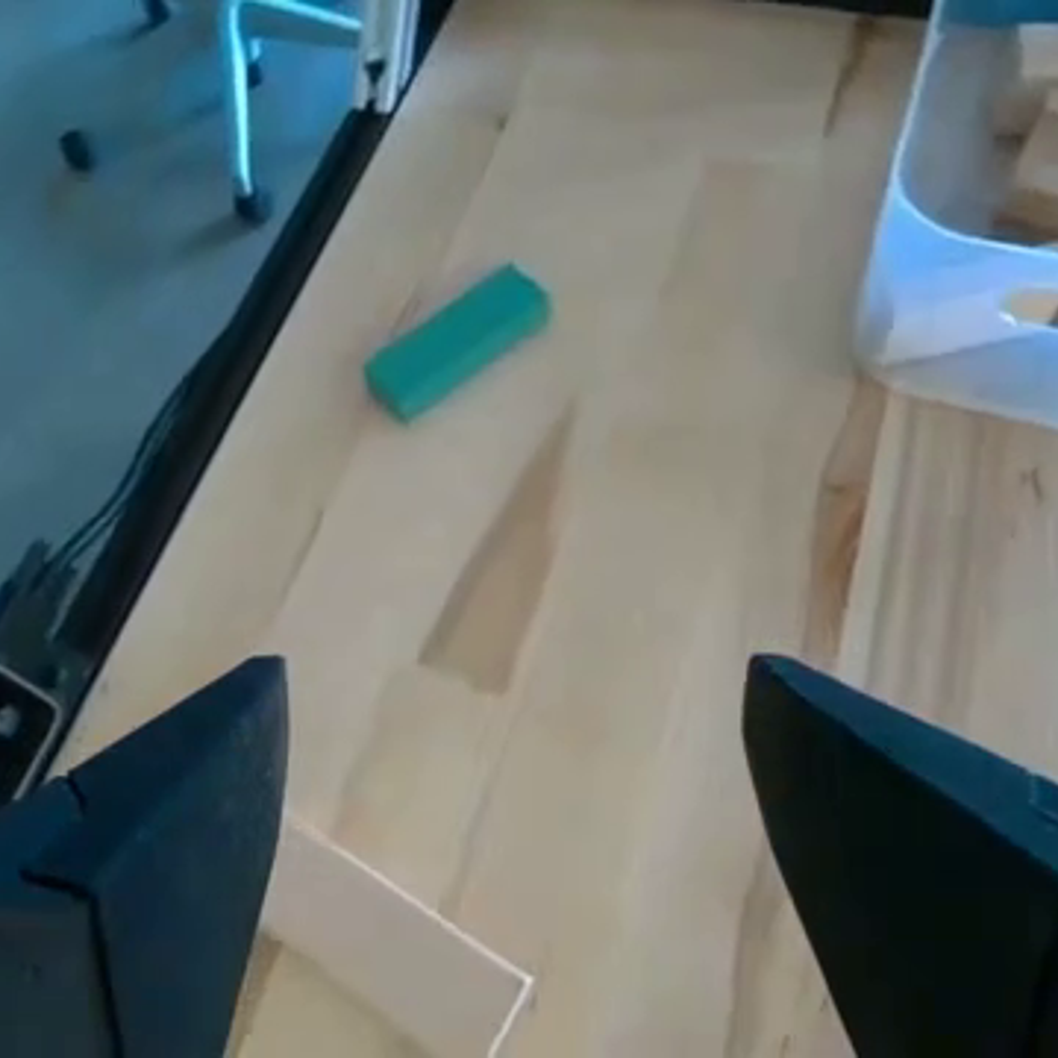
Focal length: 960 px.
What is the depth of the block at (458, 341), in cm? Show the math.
Physical size ≈ 7.7 cm
Opposite edges: (376, 399), (540, 285)
Size in pixels = sqrt((540 - 376)^2 + (399 - 285)^2) = 200 px
Depth = focal length * physical size / size in pixels = 960 * 7.7 / 200 = 37.0 cm
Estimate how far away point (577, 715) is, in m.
0.30
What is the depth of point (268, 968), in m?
0.27
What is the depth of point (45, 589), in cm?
30.6
